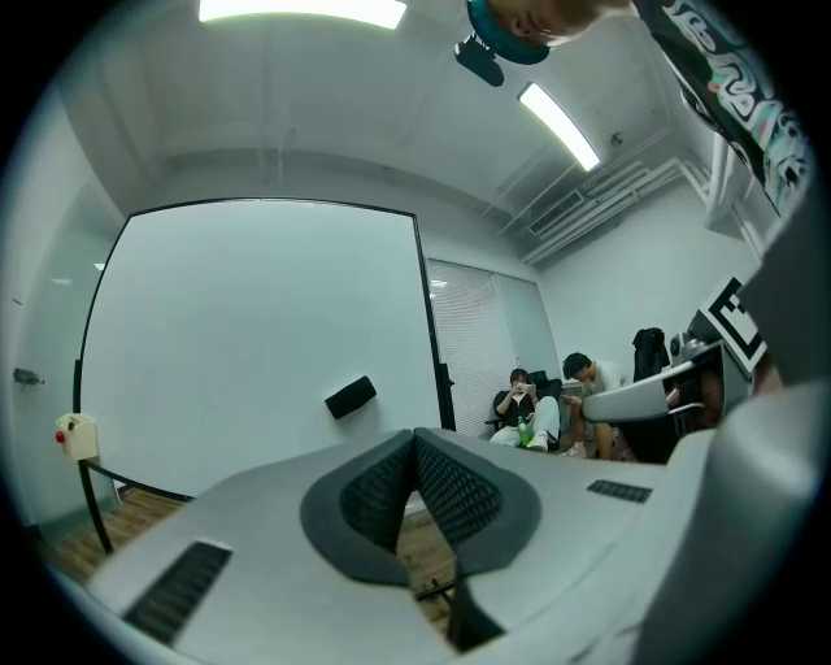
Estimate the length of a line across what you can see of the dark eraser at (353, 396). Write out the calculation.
Actual size: about 10.5 cm
Edge pixels: (330, 410), (372, 385)
Apparent size = sqrt((372 - 330)^2 + (410 - 385)^2) = 49 px
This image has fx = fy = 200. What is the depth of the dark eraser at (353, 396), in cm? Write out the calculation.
Distance = focal length * actual size / apparent size = 200 * 10.5 / 49 = 42.9 cm
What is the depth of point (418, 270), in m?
0.622
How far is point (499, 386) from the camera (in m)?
2.123
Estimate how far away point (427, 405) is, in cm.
50.2
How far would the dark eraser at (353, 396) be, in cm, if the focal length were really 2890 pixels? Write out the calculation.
Distance = focal length * actual size / apparent size = 2890 * 10.5 / 49 = 619.3 cm
